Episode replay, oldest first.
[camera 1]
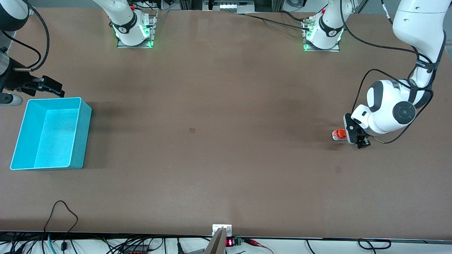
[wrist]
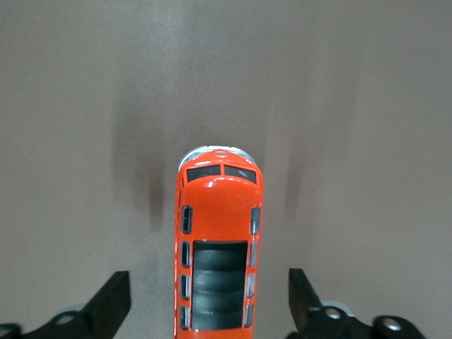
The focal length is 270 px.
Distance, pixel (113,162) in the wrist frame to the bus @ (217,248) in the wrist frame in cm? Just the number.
8.8

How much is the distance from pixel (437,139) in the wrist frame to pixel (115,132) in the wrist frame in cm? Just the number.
21.8

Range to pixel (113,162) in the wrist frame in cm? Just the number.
17.1

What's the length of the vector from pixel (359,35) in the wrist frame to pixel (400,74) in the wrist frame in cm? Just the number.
3.9

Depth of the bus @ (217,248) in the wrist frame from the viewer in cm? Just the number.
13.4

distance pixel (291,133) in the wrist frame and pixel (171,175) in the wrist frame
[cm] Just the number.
8.3

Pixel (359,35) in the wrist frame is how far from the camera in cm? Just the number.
17.4

